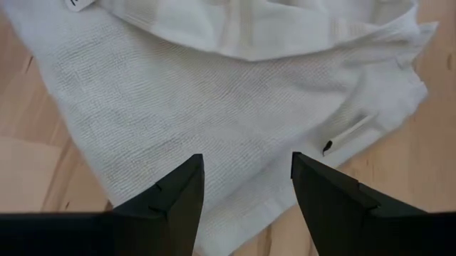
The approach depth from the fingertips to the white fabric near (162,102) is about 3.8cm.
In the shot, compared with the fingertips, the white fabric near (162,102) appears higher.
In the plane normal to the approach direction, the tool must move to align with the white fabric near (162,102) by 4.9cm left and 2.2cm up.
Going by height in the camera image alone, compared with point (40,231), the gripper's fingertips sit higher.
